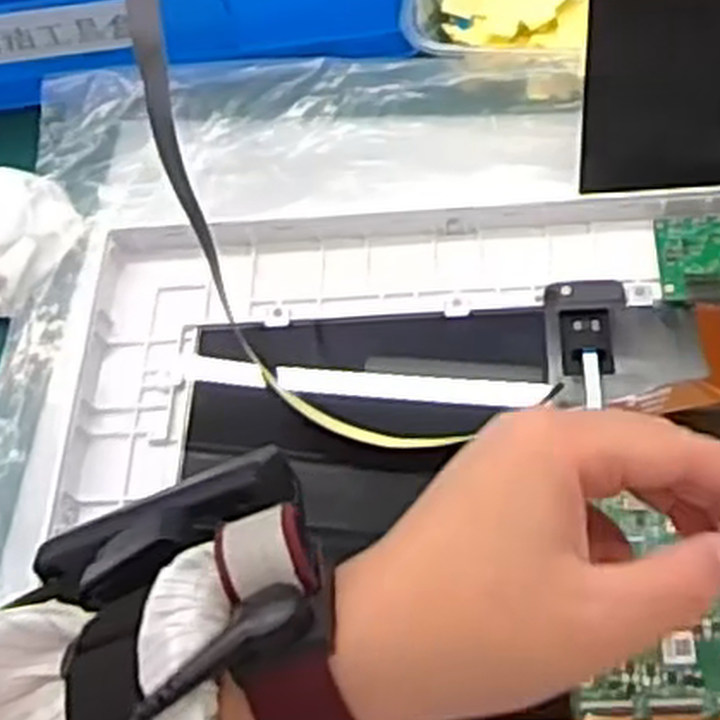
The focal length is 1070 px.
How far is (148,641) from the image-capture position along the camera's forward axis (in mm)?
247

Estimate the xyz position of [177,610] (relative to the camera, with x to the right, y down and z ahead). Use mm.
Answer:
(-40, 56, 251)

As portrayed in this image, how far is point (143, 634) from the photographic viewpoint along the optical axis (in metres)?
0.25

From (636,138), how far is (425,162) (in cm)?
10.1

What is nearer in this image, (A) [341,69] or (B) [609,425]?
(B) [609,425]

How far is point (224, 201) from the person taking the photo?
47.8cm

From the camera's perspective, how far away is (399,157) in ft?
1.59

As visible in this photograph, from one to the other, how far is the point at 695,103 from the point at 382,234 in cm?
14.3

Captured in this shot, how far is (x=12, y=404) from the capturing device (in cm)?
45.9

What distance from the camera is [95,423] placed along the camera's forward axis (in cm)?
44.3

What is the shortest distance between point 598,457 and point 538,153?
0.819 ft

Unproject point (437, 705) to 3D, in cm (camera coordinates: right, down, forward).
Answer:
(1.7, 7.5, 24.0)

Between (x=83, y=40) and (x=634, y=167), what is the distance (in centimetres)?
27.0

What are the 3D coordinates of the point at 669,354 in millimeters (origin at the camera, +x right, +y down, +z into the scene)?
(121, -2, 408)

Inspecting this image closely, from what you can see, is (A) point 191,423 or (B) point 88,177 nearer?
(A) point 191,423

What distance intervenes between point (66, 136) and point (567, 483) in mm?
343

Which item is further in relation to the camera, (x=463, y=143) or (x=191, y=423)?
(x=463, y=143)

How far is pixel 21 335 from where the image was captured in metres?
0.48

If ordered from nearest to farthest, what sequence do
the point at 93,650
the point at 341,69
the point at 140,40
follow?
the point at 93,650 < the point at 140,40 < the point at 341,69

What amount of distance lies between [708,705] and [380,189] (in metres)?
0.25

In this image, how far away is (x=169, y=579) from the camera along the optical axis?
26.1 cm

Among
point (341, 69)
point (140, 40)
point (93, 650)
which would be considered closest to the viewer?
point (93, 650)

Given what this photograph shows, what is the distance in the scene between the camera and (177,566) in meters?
0.27
